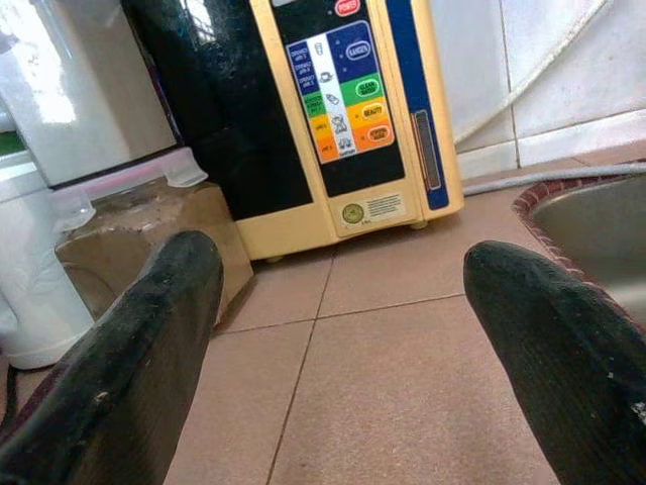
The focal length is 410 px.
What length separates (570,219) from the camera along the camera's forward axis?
0.420m

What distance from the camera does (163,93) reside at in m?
0.356

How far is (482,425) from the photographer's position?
192 mm

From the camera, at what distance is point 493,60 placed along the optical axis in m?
0.469

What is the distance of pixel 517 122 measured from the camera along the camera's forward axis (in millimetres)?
490

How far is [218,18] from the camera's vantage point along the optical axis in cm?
32.7

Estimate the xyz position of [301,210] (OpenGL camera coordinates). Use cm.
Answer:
(-2.5, 2.7, -37.9)

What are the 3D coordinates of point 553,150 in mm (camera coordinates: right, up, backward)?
(276, 109, -494)

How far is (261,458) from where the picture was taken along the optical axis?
0.692ft

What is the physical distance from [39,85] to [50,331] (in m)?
0.203

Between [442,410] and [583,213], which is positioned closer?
[442,410]

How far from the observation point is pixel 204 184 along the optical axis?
0.339 m

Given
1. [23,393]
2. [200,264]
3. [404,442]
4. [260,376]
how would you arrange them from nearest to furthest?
[200,264], [404,442], [260,376], [23,393]

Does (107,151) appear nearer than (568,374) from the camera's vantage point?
No

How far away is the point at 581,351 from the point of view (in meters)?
0.063

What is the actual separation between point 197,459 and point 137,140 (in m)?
0.232

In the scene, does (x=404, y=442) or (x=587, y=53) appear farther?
(x=587, y=53)

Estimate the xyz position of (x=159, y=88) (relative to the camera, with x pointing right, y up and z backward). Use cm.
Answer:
(-14.8, 13.2, -35.4)

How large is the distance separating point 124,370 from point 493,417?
0.187m

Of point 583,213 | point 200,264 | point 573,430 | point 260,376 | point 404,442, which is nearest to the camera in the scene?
point 573,430

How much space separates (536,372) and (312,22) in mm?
319

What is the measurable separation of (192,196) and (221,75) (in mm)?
110
